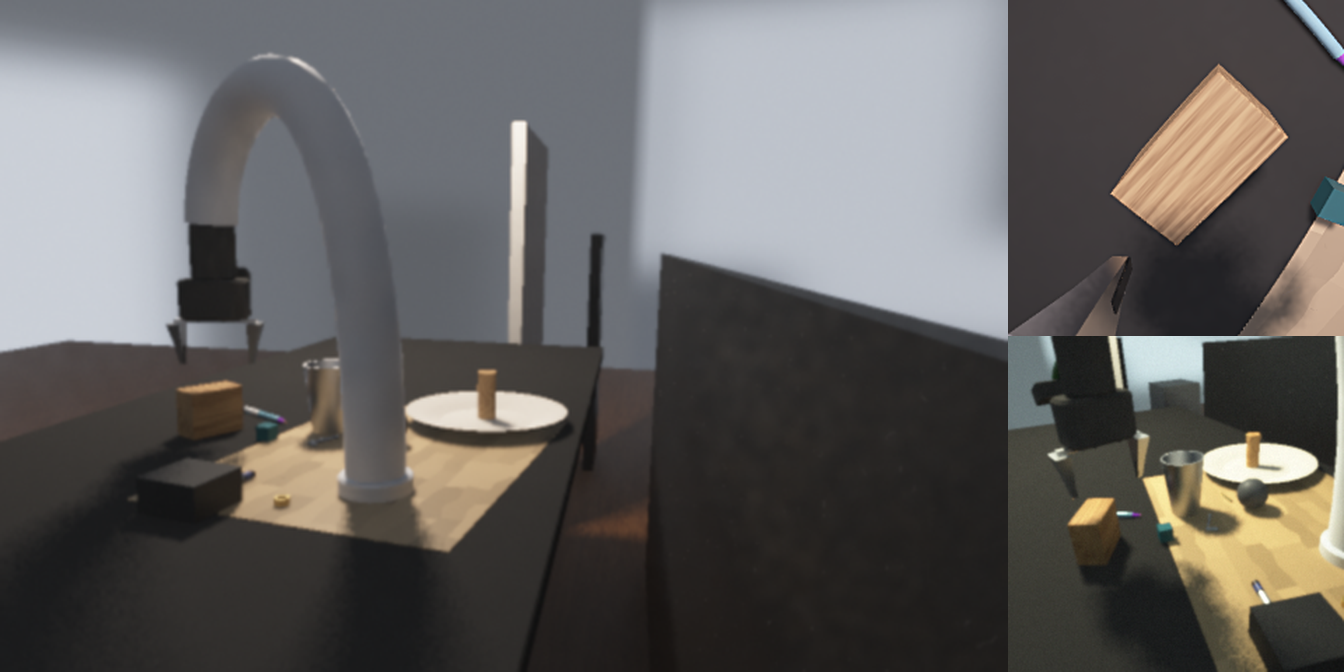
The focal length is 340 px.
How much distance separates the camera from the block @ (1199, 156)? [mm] approximately 158mm
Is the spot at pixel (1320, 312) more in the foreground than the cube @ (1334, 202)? no
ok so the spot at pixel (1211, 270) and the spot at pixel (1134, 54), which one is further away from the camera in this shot the spot at pixel (1211, 270)
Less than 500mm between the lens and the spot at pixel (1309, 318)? yes
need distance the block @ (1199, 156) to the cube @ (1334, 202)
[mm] approximately 110mm
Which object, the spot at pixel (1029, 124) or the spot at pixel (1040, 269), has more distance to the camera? the spot at pixel (1040, 269)
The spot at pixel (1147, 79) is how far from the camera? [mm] approximately 218mm
